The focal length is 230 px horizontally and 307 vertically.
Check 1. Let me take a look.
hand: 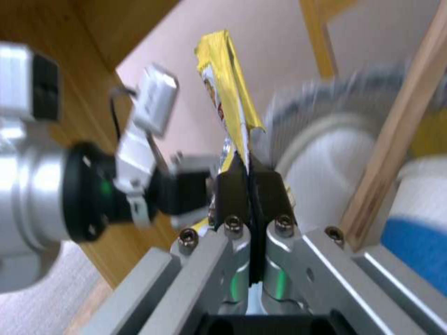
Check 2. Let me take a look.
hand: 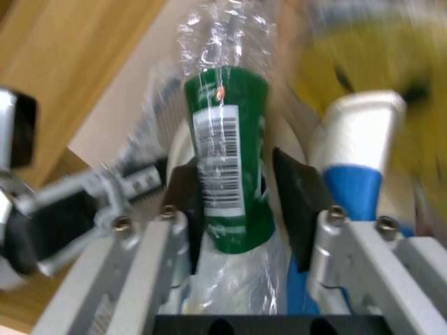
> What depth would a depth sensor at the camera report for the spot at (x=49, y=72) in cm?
23.7
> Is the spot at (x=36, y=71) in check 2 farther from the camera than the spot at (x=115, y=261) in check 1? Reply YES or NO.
NO
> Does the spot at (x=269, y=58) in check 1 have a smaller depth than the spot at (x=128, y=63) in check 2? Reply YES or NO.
NO
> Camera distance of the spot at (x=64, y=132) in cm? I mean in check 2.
26.1
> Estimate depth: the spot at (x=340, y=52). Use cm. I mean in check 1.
78.7
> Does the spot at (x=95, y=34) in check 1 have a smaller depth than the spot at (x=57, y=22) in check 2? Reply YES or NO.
NO
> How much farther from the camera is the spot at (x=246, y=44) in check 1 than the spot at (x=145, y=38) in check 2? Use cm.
64.2
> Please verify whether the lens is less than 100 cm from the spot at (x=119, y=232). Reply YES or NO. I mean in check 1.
YES
